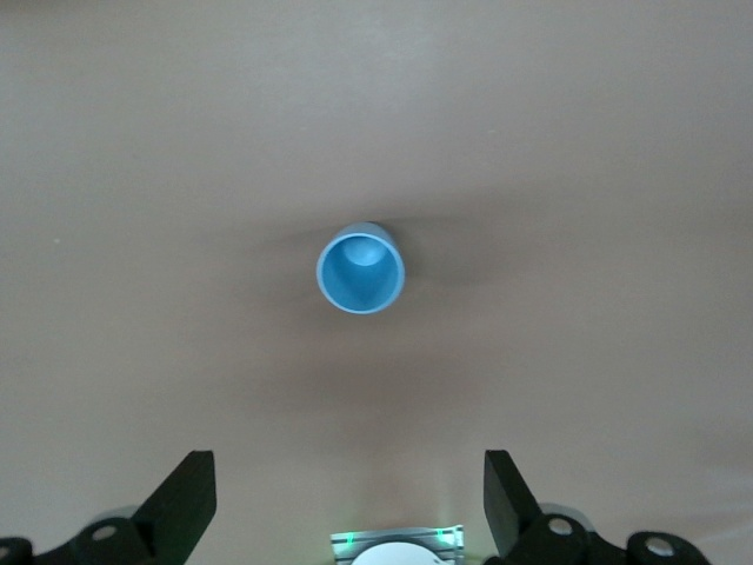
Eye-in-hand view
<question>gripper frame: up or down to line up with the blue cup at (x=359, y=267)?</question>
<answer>up</answer>
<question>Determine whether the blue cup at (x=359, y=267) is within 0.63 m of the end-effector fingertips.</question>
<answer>yep</answer>
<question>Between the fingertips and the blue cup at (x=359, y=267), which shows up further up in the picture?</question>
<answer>the blue cup at (x=359, y=267)</answer>
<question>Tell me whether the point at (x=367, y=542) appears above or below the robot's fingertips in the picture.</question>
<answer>below</answer>
